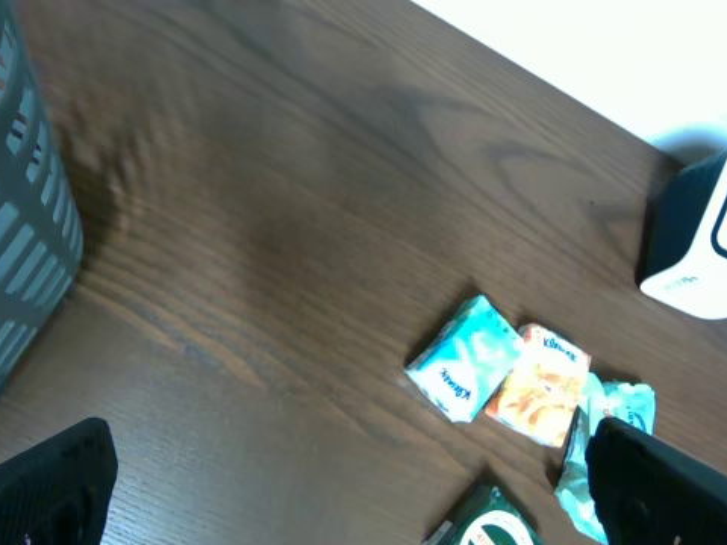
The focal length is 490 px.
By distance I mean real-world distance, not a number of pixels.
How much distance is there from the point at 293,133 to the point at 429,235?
13.0 cm

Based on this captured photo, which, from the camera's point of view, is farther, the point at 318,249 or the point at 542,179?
the point at 542,179

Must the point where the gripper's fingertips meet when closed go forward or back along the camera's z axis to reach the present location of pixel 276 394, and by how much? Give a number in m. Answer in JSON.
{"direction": "forward", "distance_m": 0.229}

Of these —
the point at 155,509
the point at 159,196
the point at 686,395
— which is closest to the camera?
the point at 155,509

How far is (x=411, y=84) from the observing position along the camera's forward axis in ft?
1.357

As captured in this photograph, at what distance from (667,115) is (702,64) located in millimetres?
57

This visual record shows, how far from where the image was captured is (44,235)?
22.1cm

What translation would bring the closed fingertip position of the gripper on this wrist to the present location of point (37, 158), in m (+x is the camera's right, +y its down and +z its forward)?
(-0.119, -0.077, 0.085)

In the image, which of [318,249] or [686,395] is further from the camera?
[686,395]

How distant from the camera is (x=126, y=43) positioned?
351 millimetres

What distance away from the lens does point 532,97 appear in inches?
17.63

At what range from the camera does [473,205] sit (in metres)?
0.403

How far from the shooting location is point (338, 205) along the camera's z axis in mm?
369

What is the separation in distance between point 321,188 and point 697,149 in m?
0.361

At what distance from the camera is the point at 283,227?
1.156ft

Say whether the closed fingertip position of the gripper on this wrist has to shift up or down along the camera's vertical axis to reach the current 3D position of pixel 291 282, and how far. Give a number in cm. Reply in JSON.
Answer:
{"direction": "up", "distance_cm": 2.7}

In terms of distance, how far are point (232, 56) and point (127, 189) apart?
133 millimetres

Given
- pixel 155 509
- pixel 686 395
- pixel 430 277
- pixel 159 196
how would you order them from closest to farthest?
pixel 155 509, pixel 159 196, pixel 430 277, pixel 686 395

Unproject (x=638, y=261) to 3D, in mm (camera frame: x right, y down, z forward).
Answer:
(242, -10, 440)

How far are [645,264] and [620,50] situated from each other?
7.14 inches

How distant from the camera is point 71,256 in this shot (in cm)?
27.9

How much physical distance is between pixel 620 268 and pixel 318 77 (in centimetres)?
30.2

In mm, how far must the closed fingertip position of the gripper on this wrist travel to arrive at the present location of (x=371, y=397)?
252

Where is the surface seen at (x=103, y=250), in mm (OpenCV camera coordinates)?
(-169, -14, 313)

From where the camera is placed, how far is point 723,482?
0.068 m

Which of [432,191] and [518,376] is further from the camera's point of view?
[432,191]

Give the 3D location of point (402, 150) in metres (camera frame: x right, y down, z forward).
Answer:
(0.031, -0.098, 0.396)
